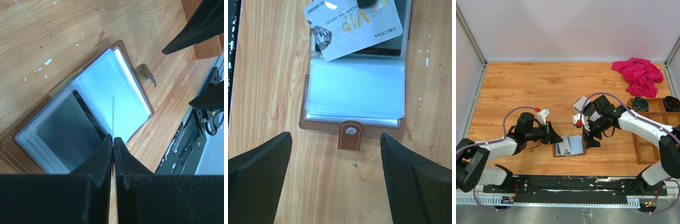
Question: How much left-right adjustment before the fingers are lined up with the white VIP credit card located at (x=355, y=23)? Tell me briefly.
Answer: Should be 0.7 inches to the right.

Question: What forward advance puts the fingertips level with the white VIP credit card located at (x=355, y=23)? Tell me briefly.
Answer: Looks like 3.2 inches.

